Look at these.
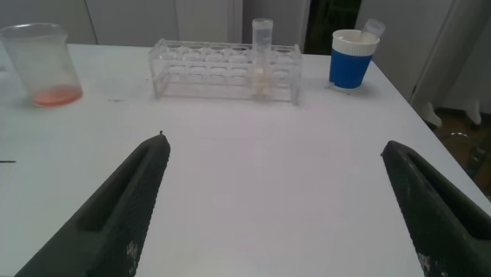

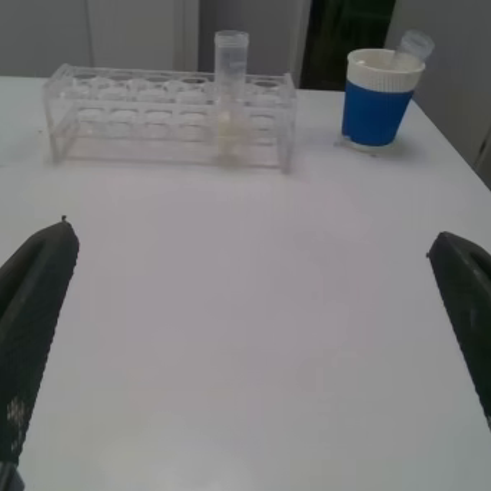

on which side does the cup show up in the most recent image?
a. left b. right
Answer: b.
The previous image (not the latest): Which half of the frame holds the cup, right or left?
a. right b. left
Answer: a.
